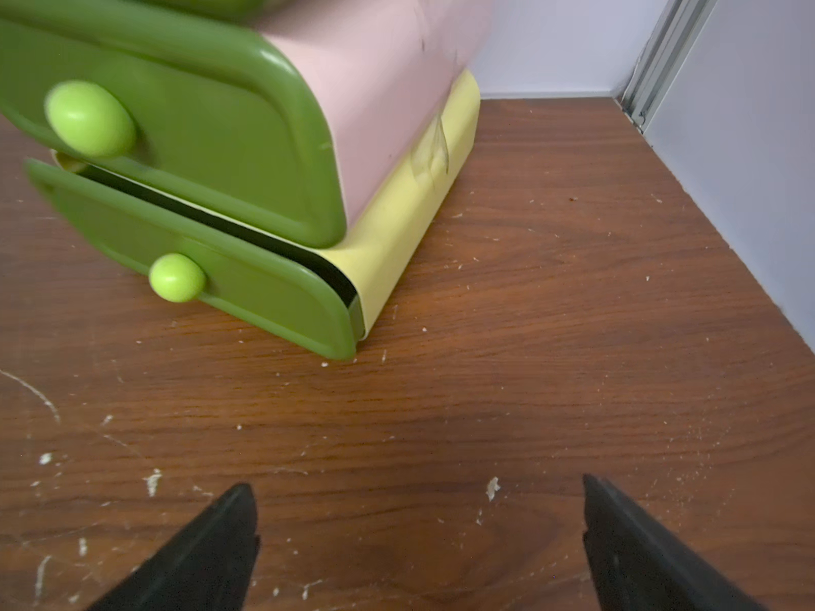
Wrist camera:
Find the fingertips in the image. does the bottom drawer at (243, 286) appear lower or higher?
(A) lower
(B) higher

(B)

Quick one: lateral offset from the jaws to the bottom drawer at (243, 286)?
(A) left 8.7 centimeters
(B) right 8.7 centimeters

(A)

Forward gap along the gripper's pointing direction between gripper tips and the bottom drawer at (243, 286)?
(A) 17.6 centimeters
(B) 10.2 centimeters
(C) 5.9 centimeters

(B)

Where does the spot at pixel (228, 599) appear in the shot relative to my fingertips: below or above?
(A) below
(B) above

(A)

